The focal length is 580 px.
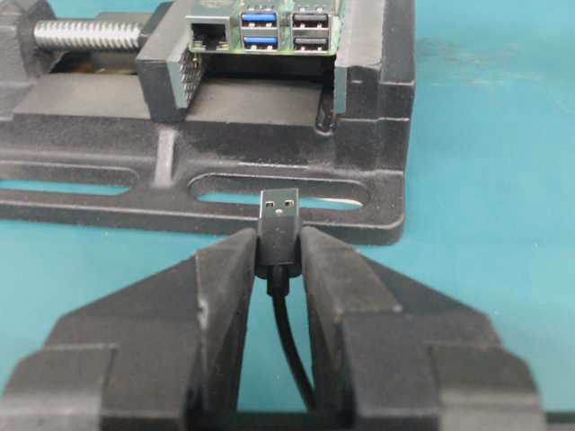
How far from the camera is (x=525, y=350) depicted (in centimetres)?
18.0

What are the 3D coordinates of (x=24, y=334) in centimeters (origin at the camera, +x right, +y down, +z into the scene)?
(-8.5, 3.6, 19.1)

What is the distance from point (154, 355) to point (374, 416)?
0.03 meters

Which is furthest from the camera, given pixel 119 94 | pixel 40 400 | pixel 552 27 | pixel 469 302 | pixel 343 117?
pixel 552 27

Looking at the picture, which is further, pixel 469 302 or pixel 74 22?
pixel 74 22

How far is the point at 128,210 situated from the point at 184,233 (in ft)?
0.07

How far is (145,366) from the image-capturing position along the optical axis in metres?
0.07

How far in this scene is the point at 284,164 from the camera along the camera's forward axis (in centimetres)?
23.8

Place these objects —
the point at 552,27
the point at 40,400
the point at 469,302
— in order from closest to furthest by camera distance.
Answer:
the point at 40,400
the point at 469,302
the point at 552,27

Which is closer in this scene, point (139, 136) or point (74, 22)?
point (139, 136)

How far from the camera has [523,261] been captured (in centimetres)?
20.7

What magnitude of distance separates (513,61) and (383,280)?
0.26m

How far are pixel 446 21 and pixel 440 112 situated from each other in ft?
0.34

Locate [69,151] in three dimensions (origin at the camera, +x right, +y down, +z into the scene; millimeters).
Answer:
(-91, -31, 250)

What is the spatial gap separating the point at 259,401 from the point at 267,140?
105mm

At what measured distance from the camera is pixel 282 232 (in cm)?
16.4

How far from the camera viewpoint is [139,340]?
0.252 feet

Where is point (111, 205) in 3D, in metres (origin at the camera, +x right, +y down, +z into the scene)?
(-0.066, -0.007, 0.225)

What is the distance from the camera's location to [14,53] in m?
0.26

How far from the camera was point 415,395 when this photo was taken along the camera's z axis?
0.220ft

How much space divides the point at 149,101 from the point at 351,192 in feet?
0.28

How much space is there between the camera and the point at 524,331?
0.606ft
